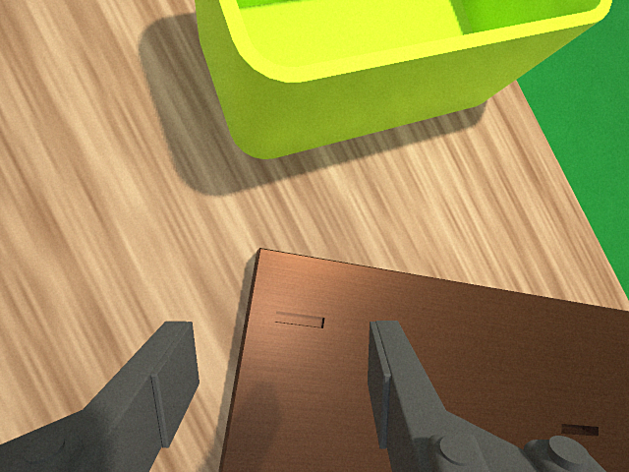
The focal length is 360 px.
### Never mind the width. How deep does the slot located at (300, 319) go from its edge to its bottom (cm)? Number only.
0.4

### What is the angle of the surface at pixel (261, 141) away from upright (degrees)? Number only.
0

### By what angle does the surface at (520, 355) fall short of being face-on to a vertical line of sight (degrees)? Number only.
0

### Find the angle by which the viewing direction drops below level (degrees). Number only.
75

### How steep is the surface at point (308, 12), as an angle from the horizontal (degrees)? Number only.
0

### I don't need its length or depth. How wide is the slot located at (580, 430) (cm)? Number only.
0.5

